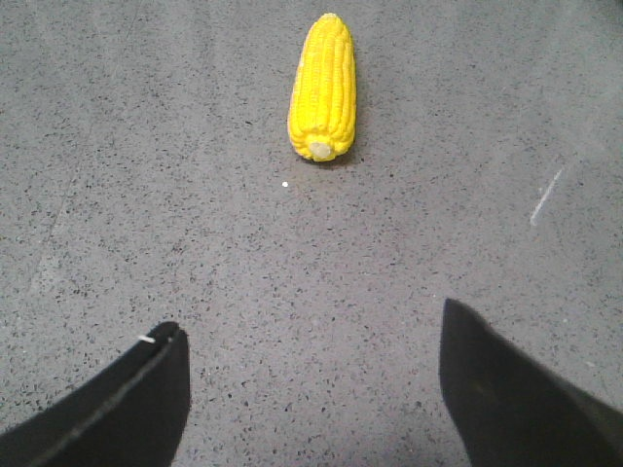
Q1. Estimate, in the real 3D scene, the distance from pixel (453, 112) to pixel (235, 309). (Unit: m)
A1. 0.259 m.

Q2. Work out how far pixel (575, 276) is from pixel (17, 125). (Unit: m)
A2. 0.428 m.

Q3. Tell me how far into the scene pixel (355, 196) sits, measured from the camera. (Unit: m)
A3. 0.357 m.

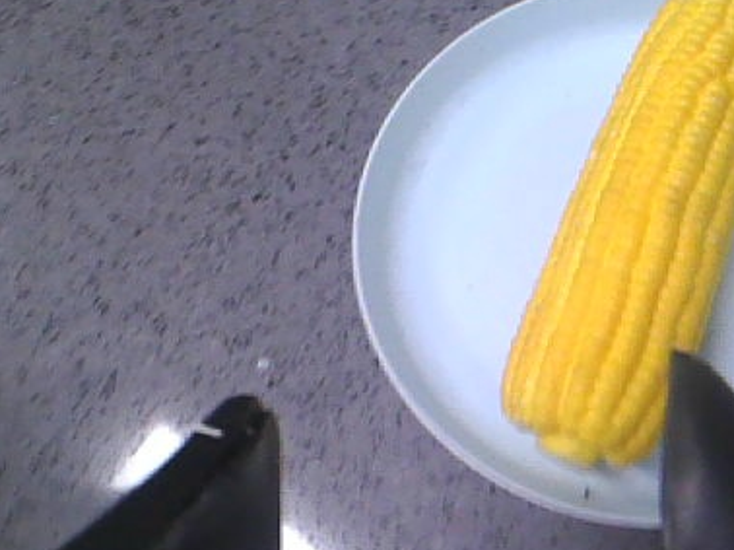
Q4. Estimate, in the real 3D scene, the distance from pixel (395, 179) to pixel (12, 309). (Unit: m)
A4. 0.144 m.

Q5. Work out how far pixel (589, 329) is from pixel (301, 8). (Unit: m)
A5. 0.182 m.

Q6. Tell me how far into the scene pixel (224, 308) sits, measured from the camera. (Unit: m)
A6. 0.340 m.

